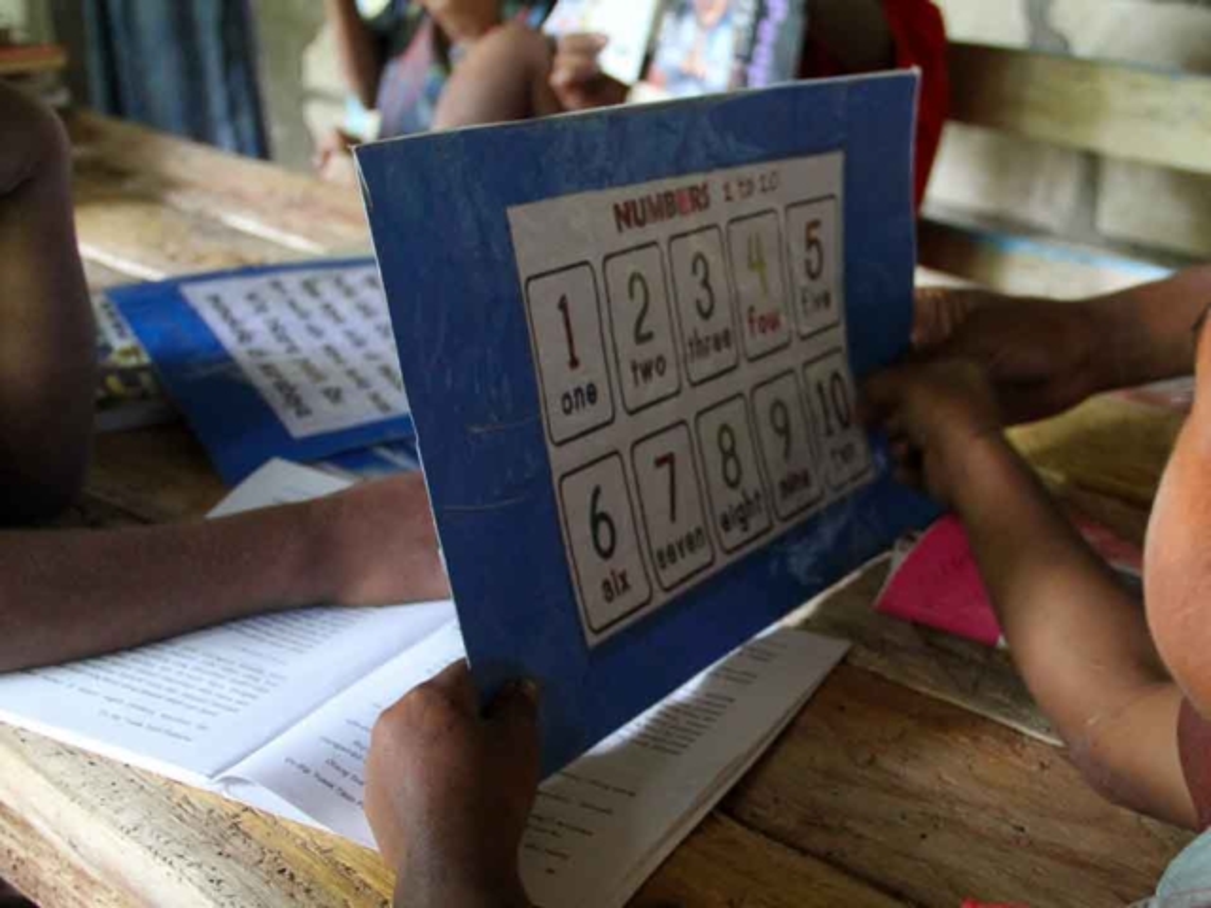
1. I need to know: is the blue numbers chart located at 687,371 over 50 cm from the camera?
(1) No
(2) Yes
(2)
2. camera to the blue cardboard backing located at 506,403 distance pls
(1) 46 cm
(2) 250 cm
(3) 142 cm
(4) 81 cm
(4)
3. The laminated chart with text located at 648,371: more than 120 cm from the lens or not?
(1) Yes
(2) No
(2)
